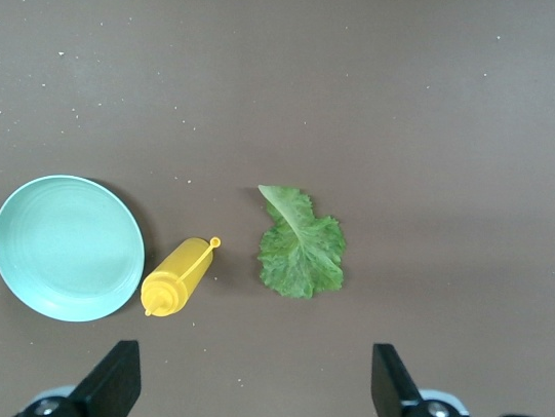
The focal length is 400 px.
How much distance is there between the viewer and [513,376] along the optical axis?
56.2cm

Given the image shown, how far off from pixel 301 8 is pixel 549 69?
319 millimetres

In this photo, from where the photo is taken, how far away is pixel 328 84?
496mm

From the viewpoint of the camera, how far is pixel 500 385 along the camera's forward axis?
0.565 m

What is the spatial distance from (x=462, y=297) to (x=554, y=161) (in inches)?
8.46

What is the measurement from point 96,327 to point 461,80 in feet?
1.943

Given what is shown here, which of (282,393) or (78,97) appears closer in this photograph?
(78,97)

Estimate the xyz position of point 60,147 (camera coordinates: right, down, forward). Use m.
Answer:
(-0.283, -0.080, 0.520)

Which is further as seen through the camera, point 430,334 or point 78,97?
point 430,334

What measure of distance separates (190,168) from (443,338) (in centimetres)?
42.2

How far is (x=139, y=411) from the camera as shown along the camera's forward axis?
590 millimetres

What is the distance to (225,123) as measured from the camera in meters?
0.508

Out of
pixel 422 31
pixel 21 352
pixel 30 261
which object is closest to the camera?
pixel 422 31

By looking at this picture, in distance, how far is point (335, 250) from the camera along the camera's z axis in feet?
1.745

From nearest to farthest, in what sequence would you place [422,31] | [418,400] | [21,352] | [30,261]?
[418,400], [422,31], [30,261], [21,352]

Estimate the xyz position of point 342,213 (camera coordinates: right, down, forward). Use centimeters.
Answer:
(8.6, 0.6, 52.6)

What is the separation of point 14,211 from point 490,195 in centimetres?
62.3

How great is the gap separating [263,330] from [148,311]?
206 millimetres

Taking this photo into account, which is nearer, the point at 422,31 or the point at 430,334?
the point at 422,31

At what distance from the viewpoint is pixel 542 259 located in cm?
52.9

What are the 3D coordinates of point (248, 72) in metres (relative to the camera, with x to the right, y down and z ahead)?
(-0.036, -0.170, 0.496)

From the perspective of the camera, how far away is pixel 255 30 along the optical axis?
1.597ft

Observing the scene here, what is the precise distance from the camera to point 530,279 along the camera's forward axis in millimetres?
535
